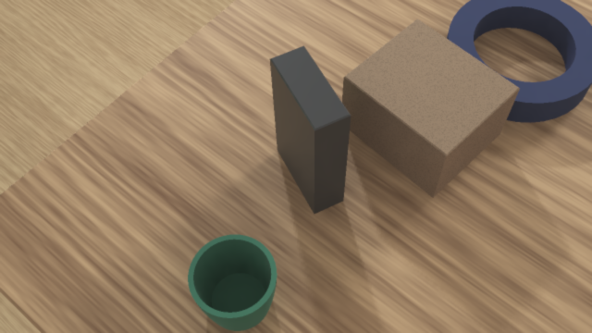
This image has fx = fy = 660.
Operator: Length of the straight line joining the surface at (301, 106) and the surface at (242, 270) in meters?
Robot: 0.120m
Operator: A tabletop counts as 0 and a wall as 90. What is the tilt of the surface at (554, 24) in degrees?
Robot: 89 degrees
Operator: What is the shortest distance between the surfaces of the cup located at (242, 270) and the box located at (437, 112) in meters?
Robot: 0.119m
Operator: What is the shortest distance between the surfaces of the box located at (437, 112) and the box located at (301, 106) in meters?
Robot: 0.029m
